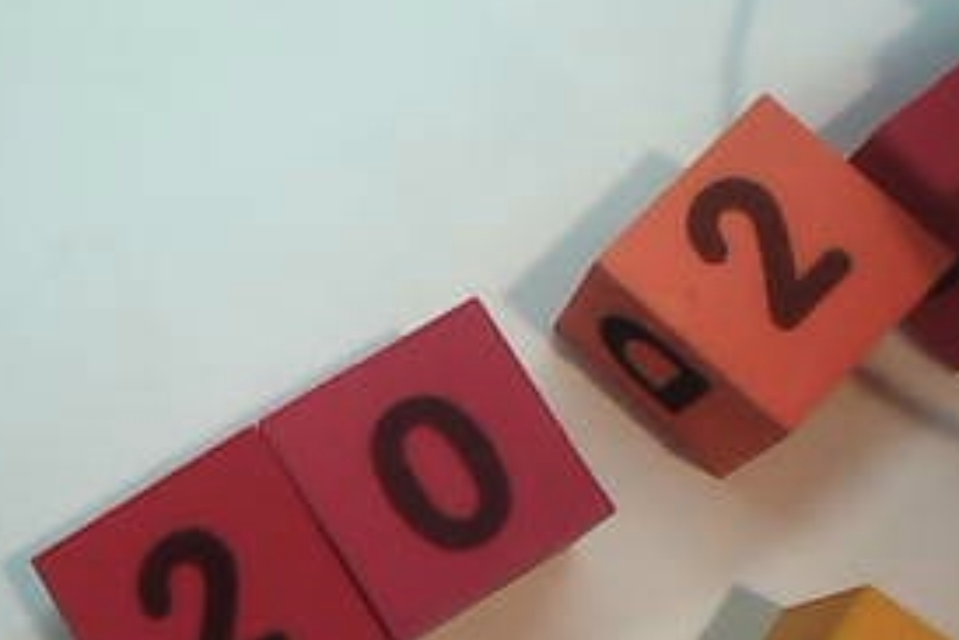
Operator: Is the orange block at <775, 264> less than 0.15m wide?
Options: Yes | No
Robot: Yes
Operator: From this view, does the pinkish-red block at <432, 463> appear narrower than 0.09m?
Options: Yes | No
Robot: Yes
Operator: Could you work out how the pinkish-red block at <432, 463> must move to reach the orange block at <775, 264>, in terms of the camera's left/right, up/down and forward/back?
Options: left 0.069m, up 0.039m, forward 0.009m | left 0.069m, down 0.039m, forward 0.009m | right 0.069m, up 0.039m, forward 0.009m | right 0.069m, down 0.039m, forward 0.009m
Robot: right 0.069m, up 0.039m, forward 0.009m
